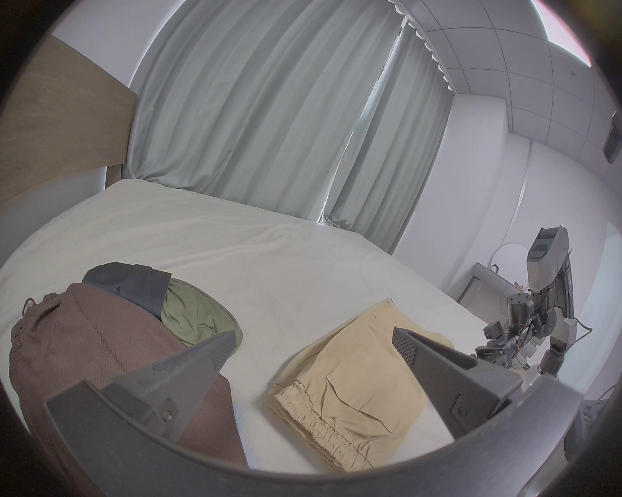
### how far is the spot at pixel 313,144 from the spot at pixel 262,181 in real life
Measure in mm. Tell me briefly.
As the crow flies, the spot at pixel 262,181 to the spot at pixel 313,144 is 447mm.

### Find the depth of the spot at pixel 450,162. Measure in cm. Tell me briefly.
Looking through the camera, the spot at pixel 450,162 is about 161.1cm away.

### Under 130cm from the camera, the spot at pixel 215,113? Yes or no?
yes

